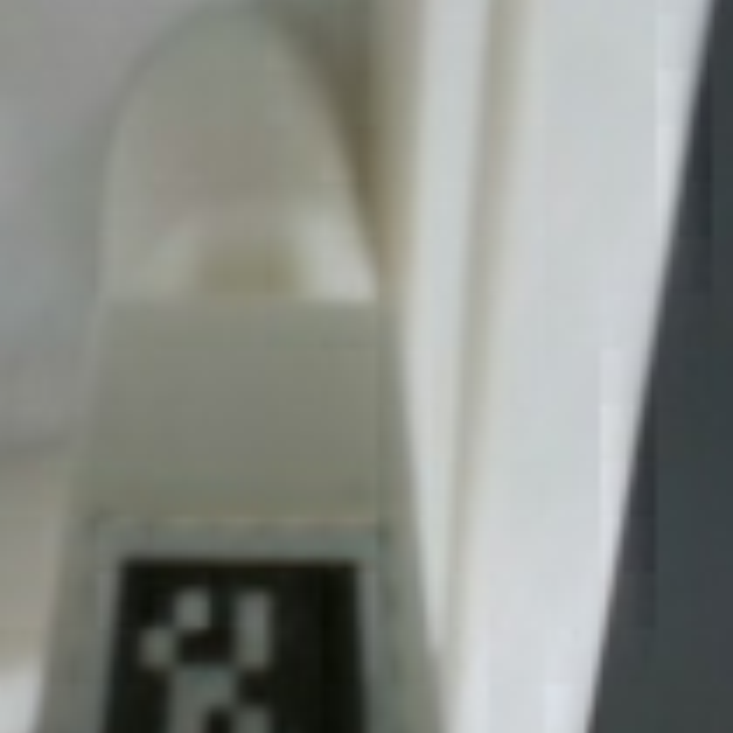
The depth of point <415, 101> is twelve centimetres.
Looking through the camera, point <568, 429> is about fourteen centimetres away.
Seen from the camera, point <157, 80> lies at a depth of fourteen centimetres.
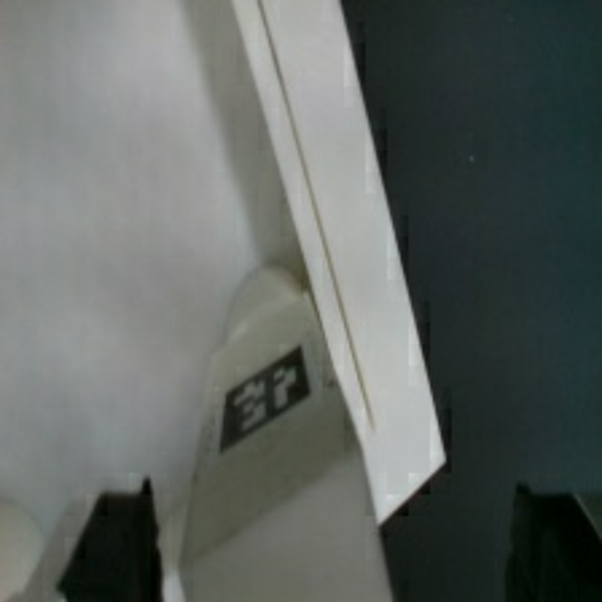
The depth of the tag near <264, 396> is ten centimetres.
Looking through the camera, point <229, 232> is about fifteen centimetres away.
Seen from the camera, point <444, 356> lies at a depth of eighteen centimetres.
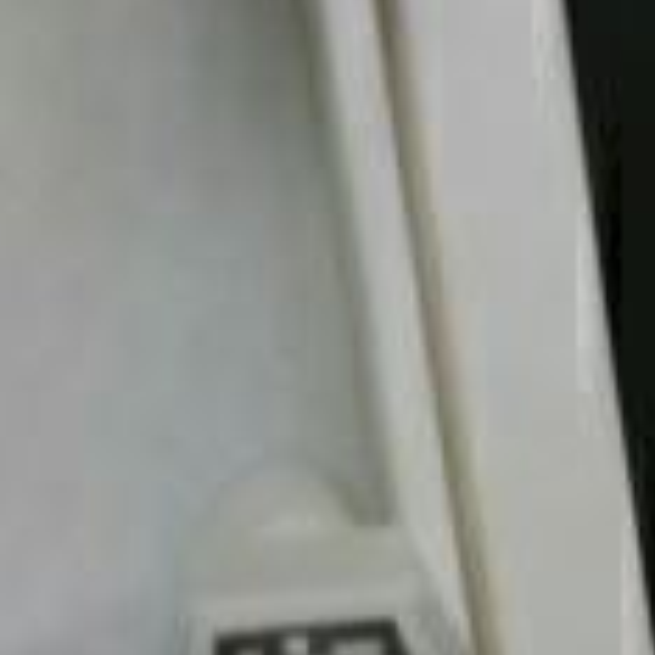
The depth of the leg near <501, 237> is twelve centimetres.
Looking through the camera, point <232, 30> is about fourteen centimetres away.
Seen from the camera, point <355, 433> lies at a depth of fourteen centimetres.
